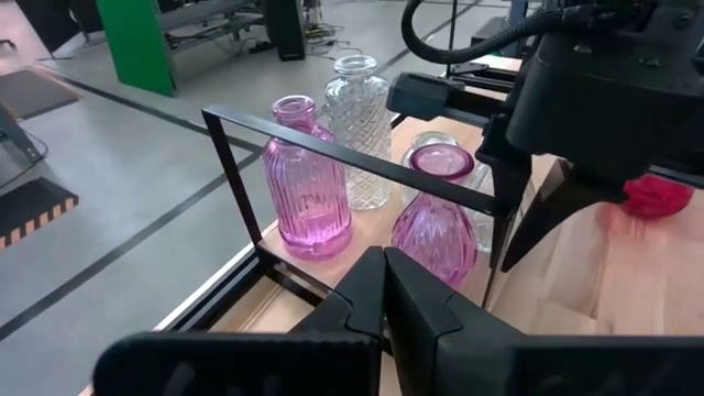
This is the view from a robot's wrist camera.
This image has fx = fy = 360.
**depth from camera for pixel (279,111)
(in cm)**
23.9

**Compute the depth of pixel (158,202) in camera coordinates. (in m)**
1.834

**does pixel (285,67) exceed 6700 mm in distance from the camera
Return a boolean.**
false

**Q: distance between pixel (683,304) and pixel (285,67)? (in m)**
3.279

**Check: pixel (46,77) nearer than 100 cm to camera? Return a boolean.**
false

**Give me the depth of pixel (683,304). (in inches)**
11.6

